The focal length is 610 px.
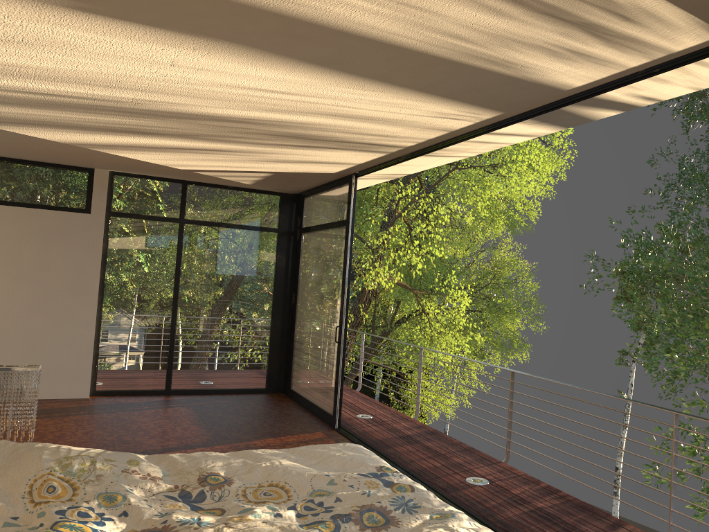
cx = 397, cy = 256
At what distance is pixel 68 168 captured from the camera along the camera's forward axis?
6597mm

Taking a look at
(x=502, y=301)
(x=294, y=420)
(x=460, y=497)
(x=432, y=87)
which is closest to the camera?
(x=432, y=87)

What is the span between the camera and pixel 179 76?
237 cm

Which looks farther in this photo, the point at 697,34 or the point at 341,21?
the point at 697,34

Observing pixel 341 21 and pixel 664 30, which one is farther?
pixel 664 30

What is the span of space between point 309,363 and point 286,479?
14.0 feet

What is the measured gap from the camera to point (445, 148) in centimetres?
482

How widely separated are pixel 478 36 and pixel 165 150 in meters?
2.55

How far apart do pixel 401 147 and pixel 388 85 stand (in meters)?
1.82

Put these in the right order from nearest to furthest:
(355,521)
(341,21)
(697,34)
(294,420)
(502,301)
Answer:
(341,21) < (355,521) < (697,34) < (294,420) < (502,301)

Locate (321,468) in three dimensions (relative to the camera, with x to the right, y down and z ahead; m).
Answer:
(-0.35, 0.96, 2.78)

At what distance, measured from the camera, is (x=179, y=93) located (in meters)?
2.62

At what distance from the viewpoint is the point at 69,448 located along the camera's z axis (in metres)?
2.42

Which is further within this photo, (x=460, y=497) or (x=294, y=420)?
(x=294, y=420)

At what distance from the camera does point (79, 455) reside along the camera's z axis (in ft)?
7.74

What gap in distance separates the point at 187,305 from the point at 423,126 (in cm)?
446

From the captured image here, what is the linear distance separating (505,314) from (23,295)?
12.6 m

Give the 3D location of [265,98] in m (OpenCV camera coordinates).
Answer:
(-0.61, -0.73, 2.81)

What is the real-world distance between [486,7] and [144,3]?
39.2 inches

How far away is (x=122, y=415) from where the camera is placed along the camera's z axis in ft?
19.4

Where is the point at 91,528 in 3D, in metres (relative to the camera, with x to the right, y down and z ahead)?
(-0.93, 0.82, 1.85)

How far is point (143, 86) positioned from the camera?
248 centimetres

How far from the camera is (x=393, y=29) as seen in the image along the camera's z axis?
202 cm
